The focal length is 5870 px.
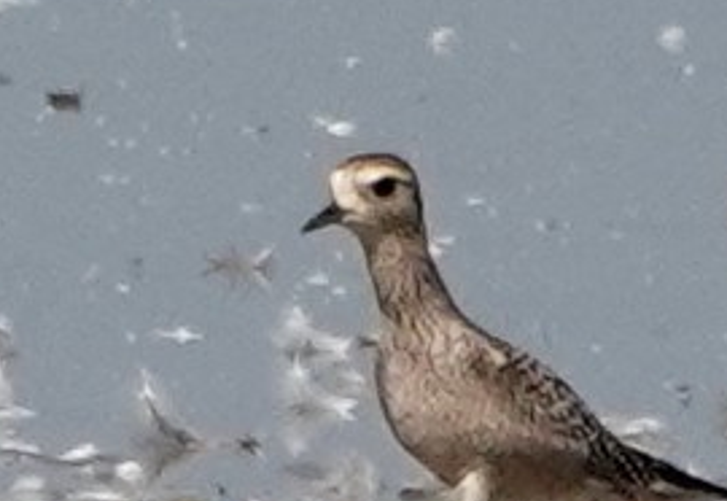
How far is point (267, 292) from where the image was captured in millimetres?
16426

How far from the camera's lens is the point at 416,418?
1277cm

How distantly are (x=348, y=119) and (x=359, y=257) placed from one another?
5.99ft

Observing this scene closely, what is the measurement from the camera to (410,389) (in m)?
12.8

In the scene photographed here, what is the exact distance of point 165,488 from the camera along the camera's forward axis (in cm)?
1446

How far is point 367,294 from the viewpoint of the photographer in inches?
650

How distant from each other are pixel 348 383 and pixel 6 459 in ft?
3.91

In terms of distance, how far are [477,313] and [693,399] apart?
3.40 feet

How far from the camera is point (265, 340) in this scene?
15939 mm

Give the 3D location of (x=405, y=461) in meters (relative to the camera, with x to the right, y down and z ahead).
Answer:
(0.11, 0.53, 14.80)

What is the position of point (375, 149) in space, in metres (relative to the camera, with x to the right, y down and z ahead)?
(0.04, -0.31, 18.09)

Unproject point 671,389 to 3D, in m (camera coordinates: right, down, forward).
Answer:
(0.81, 0.37, 15.47)

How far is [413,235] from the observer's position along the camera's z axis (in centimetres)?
1319

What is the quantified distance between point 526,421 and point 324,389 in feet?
8.96

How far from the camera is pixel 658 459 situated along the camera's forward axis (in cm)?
1342

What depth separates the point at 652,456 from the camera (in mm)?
13589
